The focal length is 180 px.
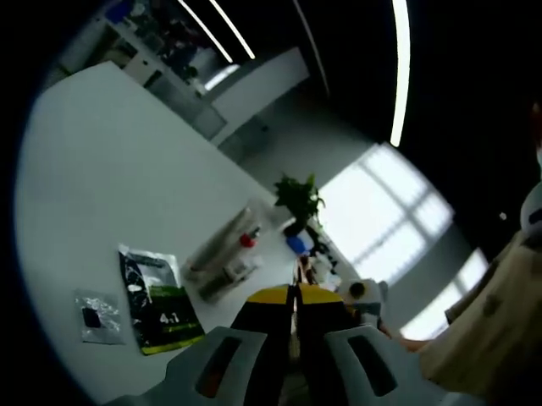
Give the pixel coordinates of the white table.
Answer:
(102, 170)

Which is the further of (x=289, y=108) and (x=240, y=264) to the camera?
(x=289, y=108)

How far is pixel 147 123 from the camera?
0.448m

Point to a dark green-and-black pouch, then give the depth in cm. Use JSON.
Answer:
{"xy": [157, 298], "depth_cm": 18.2}

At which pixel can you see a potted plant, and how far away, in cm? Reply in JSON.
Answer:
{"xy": [298, 196], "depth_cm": 112.4}

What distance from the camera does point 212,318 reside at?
248mm

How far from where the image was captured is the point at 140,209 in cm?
25.8

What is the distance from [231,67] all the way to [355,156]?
14.990 ft

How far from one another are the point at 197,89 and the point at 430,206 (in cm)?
512.7

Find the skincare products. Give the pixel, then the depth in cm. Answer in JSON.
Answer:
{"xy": [225, 259], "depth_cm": 28.9}

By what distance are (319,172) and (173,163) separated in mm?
2354

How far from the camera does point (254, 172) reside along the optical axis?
9.795 ft

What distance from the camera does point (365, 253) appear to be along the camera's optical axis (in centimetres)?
215.0

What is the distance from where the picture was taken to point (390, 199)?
2.209 m

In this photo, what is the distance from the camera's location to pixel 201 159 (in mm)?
735

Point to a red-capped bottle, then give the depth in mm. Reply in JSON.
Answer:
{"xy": [246, 239], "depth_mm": 301}

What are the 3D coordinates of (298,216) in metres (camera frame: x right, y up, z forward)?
(0.062, -0.054, 1.113)

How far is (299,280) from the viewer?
0.414 ft

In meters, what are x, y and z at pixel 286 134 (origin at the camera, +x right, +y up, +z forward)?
(-0.033, 1.290, 2.979)

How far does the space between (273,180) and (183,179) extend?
2.389 meters

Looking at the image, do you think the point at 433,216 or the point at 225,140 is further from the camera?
the point at 225,140

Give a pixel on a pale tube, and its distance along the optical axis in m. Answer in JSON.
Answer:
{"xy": [216, 244], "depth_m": 0.252}

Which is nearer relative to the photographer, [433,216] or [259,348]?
[259,348]
